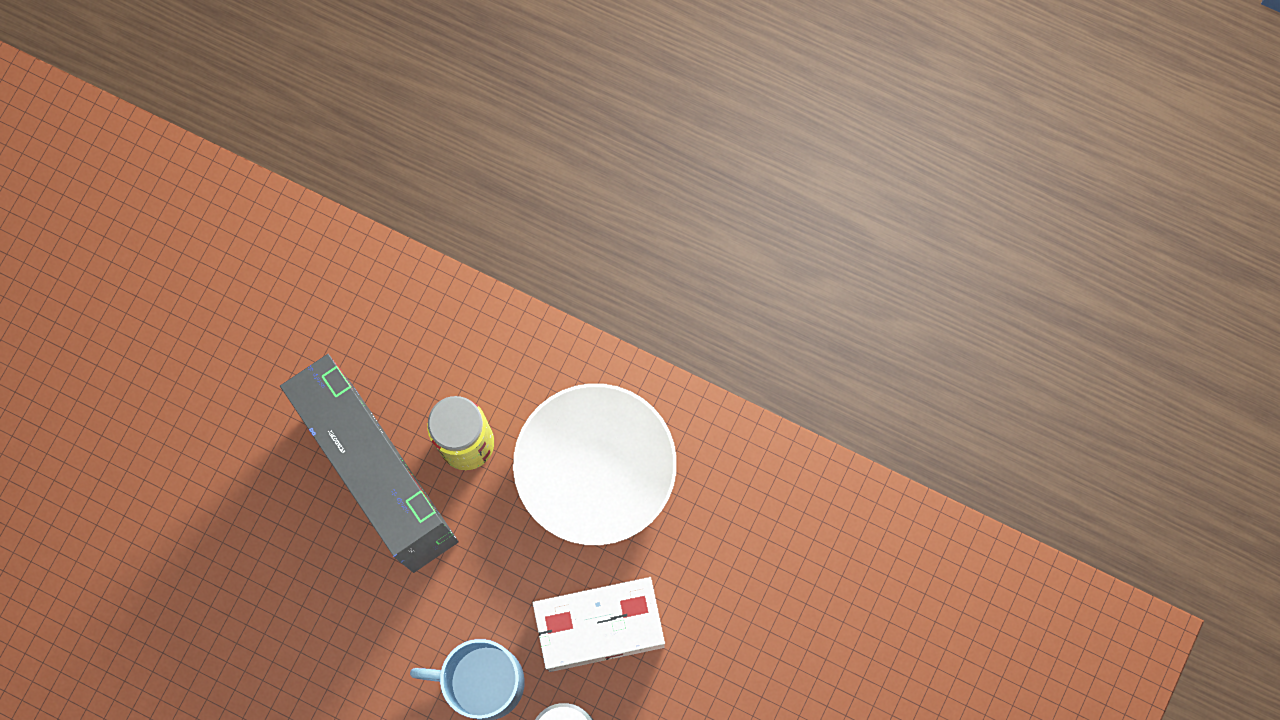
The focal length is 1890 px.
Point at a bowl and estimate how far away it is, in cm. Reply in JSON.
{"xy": [594, 464], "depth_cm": 206.5}
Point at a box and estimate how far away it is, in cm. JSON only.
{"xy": [598, 625], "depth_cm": 196.4}
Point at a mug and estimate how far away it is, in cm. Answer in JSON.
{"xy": [479, 679], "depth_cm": 201.7}
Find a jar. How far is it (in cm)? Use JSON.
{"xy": [460, 433], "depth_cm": 194.5}
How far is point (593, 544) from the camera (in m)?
1.994
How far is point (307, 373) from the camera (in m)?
1.926
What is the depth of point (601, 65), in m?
2.958
